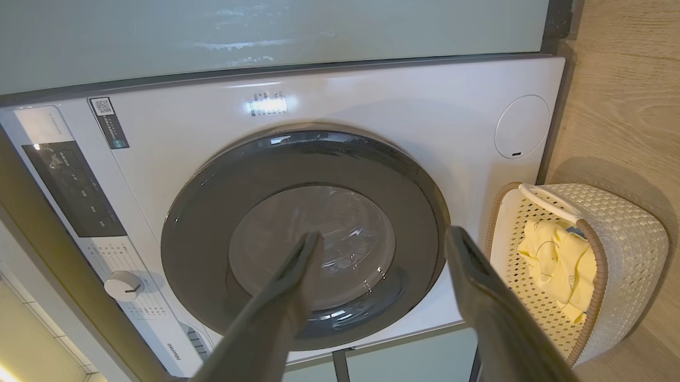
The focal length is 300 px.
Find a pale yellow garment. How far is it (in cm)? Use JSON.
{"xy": [556, 252], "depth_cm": 44.3}
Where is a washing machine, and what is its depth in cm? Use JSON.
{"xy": [189, 169], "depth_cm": 41.3}
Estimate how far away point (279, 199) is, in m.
0.48
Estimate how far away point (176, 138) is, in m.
0.39
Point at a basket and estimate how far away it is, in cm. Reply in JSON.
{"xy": [624, 232], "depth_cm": 36.7}
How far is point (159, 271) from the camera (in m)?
0.46
